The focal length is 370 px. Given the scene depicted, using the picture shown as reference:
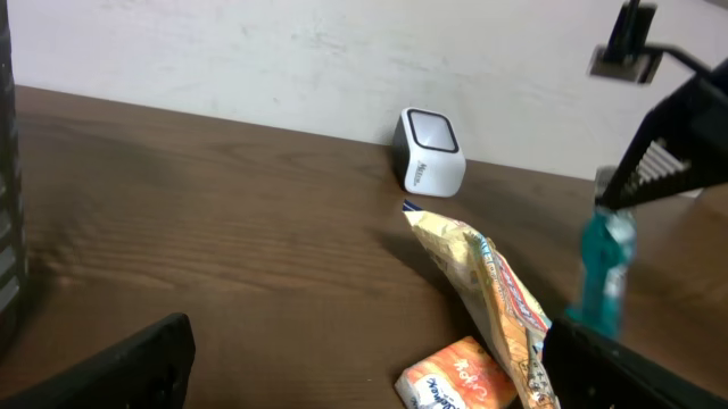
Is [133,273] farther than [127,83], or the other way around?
[127,83]

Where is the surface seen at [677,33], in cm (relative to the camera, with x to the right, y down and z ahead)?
(54.1, -29.9, 63.7)

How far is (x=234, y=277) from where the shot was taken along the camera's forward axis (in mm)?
318

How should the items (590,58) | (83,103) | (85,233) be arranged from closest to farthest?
(85,233), (83,103), (590,58)

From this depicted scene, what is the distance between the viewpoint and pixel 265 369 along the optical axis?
0.257 metres

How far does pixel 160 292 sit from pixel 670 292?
0.608 meters

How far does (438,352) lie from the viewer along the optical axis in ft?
0.943

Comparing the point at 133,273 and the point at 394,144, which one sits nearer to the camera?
the point at 133,273

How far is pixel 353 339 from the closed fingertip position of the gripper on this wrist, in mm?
216

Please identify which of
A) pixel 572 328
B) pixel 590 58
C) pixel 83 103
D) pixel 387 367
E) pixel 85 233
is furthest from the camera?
pixel 590 58

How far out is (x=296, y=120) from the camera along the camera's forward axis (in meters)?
0.594

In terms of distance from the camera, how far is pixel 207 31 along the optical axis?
0.501 m

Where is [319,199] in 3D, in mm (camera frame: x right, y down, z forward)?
(-58, -7, 454)

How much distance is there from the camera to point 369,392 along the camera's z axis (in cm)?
26.4

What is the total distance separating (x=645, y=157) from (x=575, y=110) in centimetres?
46.1

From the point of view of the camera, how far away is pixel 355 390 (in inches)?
10.32

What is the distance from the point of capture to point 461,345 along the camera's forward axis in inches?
11.59

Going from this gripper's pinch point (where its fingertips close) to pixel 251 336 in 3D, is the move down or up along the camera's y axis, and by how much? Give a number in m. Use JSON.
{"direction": "down", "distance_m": 0.065}

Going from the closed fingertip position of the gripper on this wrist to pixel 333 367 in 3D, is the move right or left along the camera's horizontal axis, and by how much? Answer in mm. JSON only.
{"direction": "left", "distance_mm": 23}

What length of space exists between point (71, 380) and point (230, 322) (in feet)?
0.765

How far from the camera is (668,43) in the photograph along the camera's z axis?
2.107 ft

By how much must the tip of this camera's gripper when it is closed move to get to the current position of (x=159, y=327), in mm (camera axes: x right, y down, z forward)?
(-46, -6, -12)

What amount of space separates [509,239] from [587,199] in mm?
305

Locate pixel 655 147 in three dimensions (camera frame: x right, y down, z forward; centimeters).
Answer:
(20.8, -4.2, 26.3)

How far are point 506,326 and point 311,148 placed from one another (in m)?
0.397

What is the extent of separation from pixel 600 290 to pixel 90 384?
1.173ft
